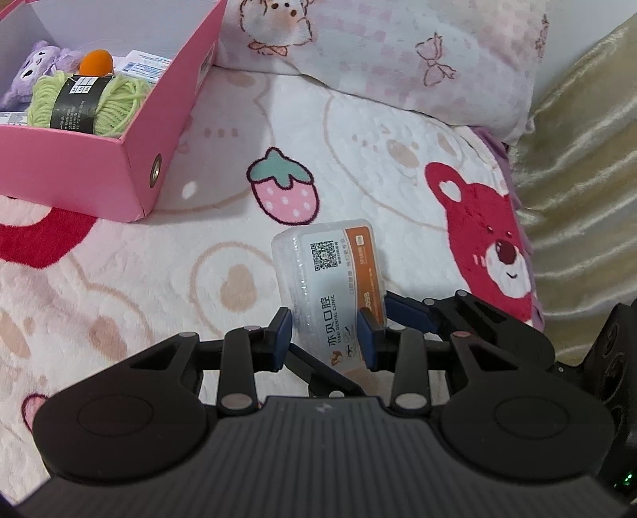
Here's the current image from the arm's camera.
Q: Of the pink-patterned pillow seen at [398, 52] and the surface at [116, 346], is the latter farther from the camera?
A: No.
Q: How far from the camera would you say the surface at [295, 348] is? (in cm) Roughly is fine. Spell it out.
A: Fourteen centimetres.
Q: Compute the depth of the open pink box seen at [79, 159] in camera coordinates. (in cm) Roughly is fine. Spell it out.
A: Twelve centimetres.
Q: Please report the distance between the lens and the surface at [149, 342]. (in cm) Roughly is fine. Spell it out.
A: Seventeen centimetres.
